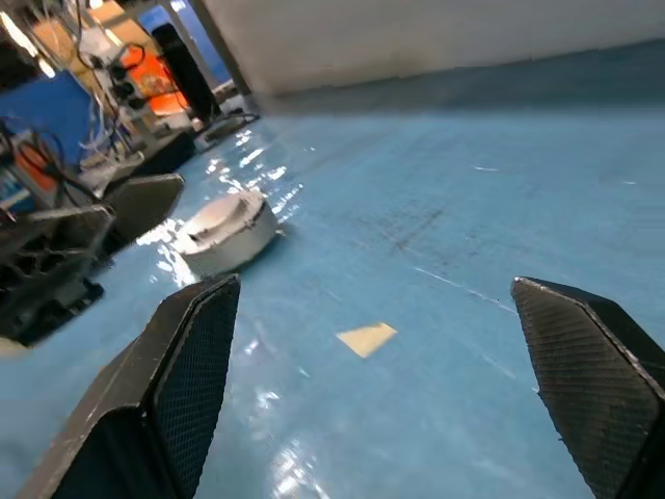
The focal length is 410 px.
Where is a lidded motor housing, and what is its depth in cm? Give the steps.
Position in the image: (225, 232)
Endpoints: (181, 257), (270, 210)
Apparent span = √((270 − 181)² + (257 − 210)²) = 101 px
Real span ≈ 8.8 cm
Distance from the camera = focal length × real span / apparent span = 410 × 8.8 / 101 = 35.7 cm
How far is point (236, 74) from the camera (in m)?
1.133
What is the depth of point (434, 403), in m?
0.181
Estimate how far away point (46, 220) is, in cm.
16.7
